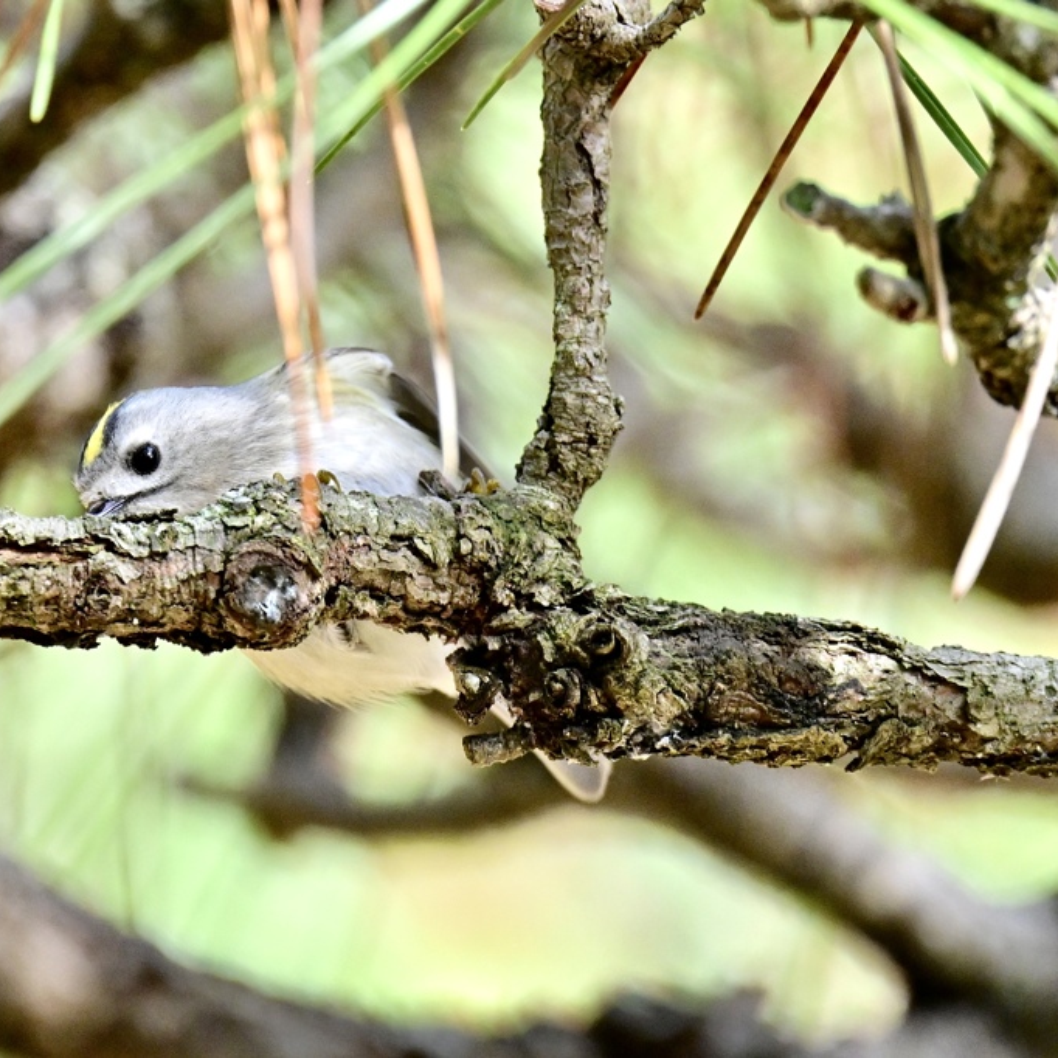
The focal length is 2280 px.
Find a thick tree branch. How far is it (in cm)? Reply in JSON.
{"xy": [576, 270], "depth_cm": 33.7}
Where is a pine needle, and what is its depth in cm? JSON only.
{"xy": [1026, 411], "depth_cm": 27.3}
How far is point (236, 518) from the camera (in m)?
0.311
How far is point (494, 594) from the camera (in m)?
0.323
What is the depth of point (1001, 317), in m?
0.293
